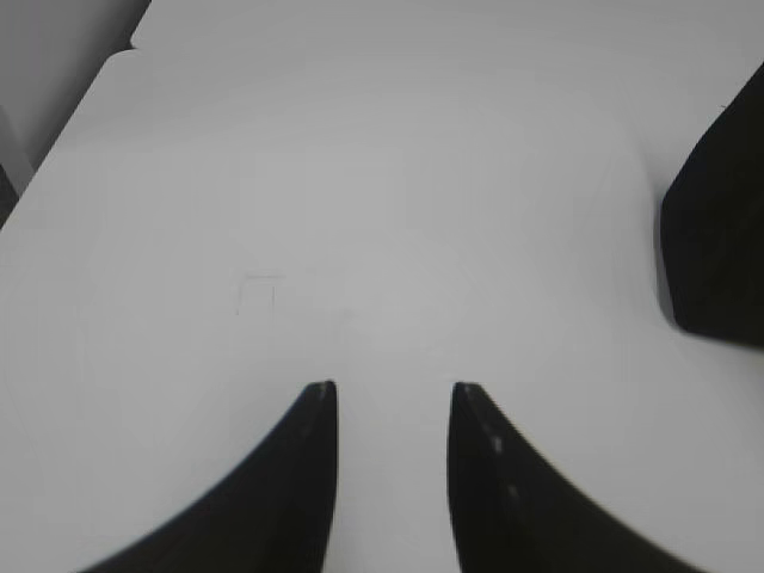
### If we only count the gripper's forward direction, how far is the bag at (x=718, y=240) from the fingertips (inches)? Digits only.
9.9

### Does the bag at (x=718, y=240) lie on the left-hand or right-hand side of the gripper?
right

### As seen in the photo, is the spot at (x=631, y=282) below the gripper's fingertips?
no

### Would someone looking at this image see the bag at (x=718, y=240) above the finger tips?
yes

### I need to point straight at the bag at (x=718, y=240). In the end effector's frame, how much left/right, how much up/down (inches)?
right 8.0 and down 1.5

